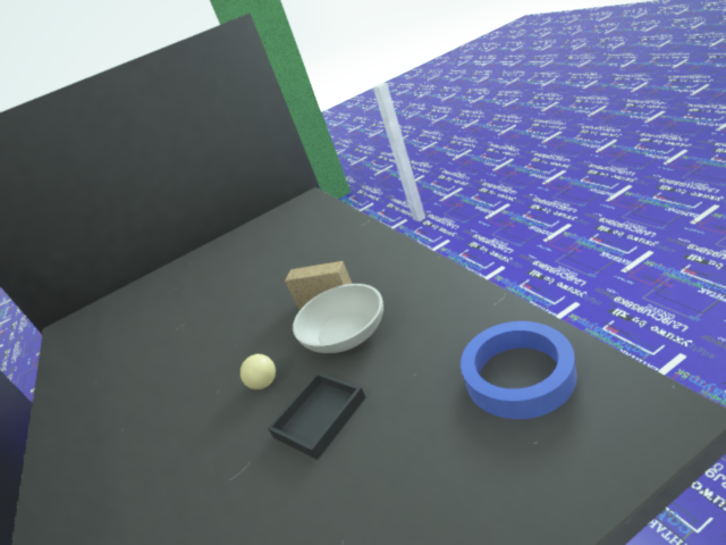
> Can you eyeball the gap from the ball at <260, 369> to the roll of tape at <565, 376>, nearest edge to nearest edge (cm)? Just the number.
22
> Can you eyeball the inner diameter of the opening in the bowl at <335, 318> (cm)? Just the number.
11
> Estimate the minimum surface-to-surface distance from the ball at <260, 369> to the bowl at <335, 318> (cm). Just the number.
4
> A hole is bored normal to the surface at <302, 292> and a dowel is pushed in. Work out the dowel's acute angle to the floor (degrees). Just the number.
0
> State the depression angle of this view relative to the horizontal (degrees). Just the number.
31
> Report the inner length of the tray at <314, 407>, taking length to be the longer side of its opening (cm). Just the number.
7
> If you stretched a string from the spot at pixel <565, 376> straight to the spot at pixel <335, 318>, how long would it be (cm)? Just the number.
30
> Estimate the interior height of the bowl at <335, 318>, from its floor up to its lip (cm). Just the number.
3
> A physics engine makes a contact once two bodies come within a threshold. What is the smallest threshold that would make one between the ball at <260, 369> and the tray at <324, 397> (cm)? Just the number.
5
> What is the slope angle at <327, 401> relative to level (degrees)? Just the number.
0
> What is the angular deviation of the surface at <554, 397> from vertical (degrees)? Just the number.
0
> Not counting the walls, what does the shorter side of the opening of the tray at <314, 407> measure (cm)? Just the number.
6
